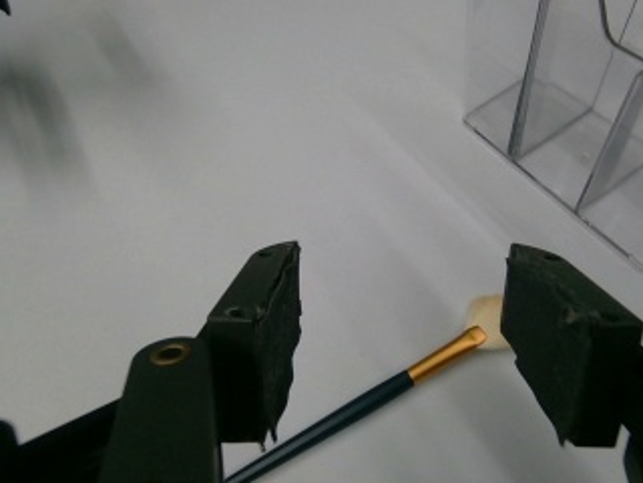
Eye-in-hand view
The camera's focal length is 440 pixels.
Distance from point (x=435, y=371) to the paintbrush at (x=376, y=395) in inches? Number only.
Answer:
1.0
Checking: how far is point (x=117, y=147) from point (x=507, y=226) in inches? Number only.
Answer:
9.9
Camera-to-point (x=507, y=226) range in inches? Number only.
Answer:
8.0
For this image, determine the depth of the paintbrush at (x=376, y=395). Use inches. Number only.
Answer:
6.9
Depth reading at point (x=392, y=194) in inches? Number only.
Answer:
9.0
